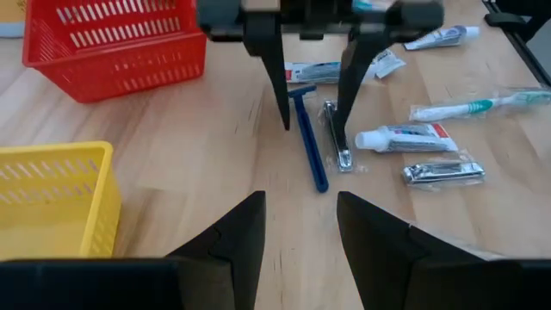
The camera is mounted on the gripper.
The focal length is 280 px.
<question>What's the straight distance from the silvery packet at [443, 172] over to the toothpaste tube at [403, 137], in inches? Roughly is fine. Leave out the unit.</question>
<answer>2</answer>
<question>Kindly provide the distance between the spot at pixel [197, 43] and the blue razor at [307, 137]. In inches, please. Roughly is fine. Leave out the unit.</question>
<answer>6</answer>
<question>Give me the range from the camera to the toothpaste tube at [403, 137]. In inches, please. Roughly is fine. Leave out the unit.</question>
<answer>10</answer>
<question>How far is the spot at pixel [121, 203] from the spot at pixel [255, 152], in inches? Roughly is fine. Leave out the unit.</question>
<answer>5</answer>
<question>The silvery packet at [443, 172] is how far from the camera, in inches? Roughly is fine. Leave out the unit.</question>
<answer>9</answer>
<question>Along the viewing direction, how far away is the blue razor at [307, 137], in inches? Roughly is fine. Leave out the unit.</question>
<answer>10</answer>
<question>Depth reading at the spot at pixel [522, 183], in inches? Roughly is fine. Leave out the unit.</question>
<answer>10</answer>
